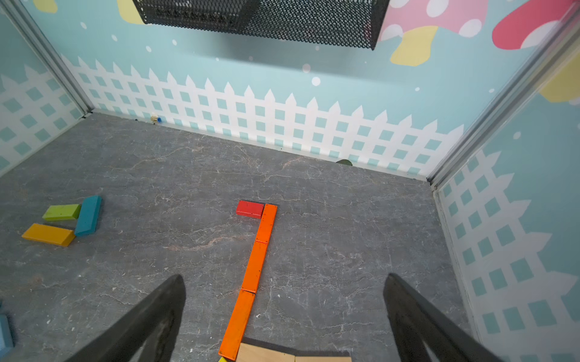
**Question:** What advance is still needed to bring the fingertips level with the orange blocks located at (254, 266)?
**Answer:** 0.223 meters.

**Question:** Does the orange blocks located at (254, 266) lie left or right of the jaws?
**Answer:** Left.

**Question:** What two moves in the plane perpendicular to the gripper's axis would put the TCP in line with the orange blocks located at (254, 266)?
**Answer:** Left 0.063 meters, down 0.245 meters.

